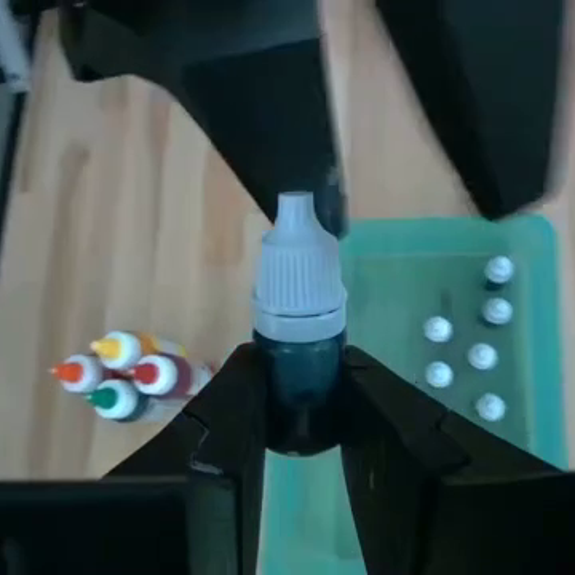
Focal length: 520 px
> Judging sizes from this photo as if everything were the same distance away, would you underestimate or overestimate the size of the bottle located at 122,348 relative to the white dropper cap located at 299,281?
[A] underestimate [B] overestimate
A
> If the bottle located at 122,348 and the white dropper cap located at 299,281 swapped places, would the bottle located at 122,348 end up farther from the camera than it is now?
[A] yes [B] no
B
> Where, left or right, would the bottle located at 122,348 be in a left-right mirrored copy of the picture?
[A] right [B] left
A
